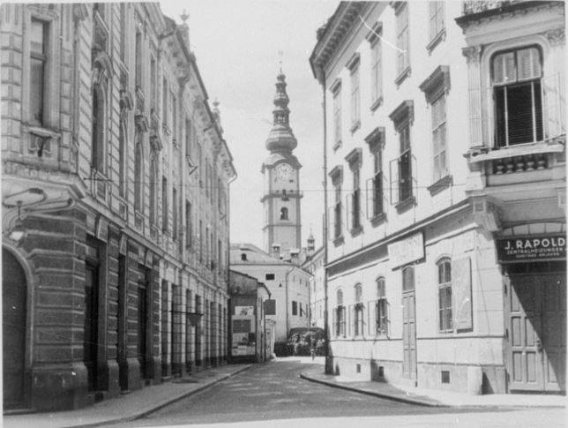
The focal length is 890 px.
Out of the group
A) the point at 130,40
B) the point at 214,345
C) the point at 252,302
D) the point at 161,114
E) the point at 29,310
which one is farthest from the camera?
the point at 252,302

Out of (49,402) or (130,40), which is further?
(130,40)

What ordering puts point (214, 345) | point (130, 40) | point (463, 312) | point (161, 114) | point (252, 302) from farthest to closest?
point (252, 302) → point (214, 345) → point (161, 114) → point (130, 40) → point (463, 312)

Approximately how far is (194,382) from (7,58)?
1533cm

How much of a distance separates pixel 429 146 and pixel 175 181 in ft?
36.2

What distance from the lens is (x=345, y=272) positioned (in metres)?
30.6

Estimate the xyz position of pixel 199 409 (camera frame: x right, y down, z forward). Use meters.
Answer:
(-1.75, 4.05, 18.47)

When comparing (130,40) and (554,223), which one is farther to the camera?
(130,40)

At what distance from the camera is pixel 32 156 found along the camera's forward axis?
15781 mm

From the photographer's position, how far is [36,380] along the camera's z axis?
52.0ft

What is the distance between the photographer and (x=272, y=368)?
151 ft

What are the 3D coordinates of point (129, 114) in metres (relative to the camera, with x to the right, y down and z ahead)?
(-4.01, -2.58, 23.03)

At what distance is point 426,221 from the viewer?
2211cm

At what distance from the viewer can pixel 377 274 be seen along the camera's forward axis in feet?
87.6

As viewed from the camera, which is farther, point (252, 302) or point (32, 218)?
point (252, 302)

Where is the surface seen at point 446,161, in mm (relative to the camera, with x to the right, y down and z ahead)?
(3773, -1207, 20609)

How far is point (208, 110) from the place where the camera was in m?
34.7

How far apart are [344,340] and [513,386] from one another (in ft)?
41.1

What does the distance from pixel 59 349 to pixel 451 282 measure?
359 inches

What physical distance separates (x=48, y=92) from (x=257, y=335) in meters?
40.5

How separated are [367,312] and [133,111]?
31.9 ft

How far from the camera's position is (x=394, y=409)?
56.1ft

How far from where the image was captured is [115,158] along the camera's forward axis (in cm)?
2133
